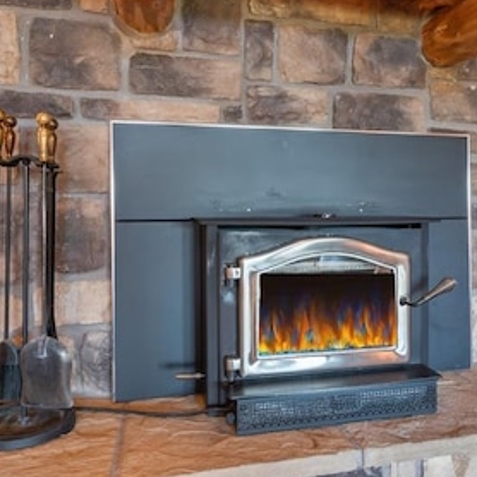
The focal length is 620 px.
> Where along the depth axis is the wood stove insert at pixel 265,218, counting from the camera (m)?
About 1.73 m.
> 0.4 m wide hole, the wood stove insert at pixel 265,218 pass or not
No.
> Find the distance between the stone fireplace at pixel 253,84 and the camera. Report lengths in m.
About 1.94 m.
